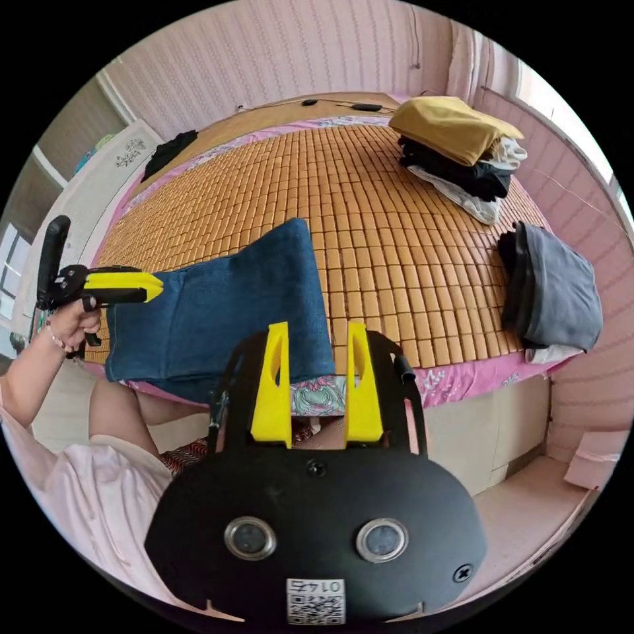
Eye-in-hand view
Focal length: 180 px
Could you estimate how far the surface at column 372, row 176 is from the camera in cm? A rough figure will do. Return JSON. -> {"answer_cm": 32}
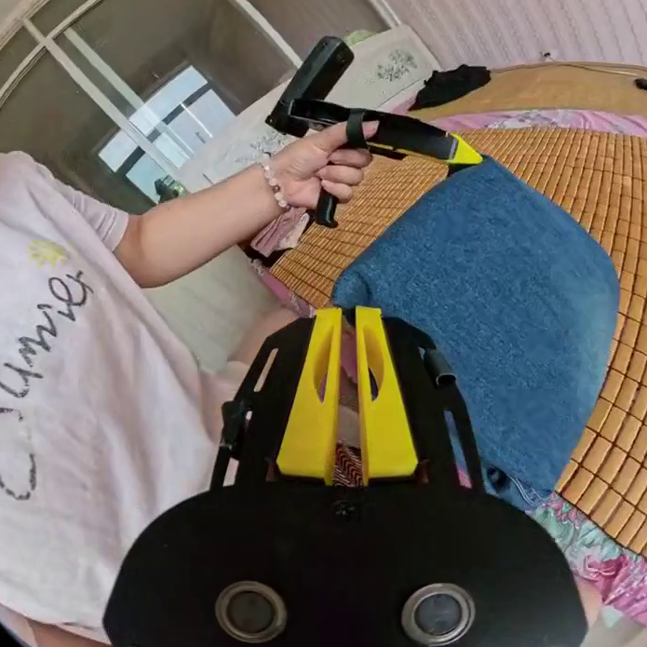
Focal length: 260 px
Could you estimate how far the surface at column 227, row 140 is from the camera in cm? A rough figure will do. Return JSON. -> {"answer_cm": 104}
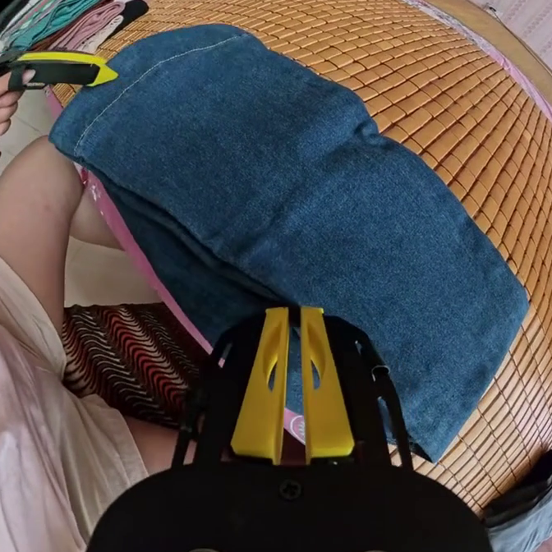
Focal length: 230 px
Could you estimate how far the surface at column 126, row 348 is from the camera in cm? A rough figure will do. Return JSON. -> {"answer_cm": 35}
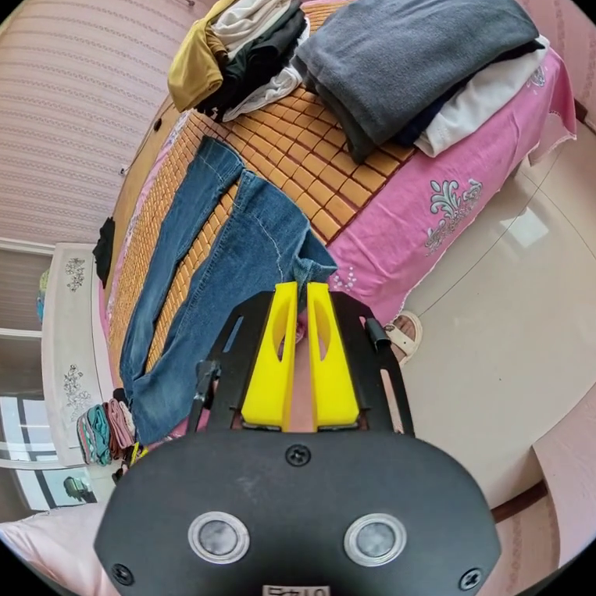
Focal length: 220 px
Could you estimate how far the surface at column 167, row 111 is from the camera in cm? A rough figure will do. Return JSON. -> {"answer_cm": 80}
